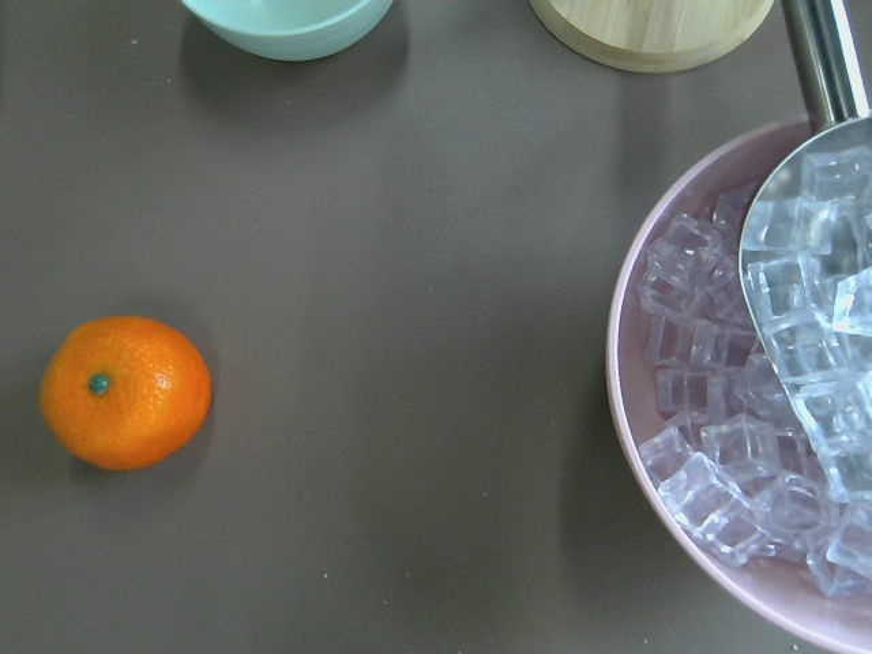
[request] Pretend the robot grabs the orange near x=127, y=394 and brings it to the pink ice bowl near x=709, y=408. Does the gripper carry it left or right in the frame?
[reply] right
[request] Check this for me: is the orange near x=127, y=394 narrower than 10 cm? Yes or no?
[reply] yes
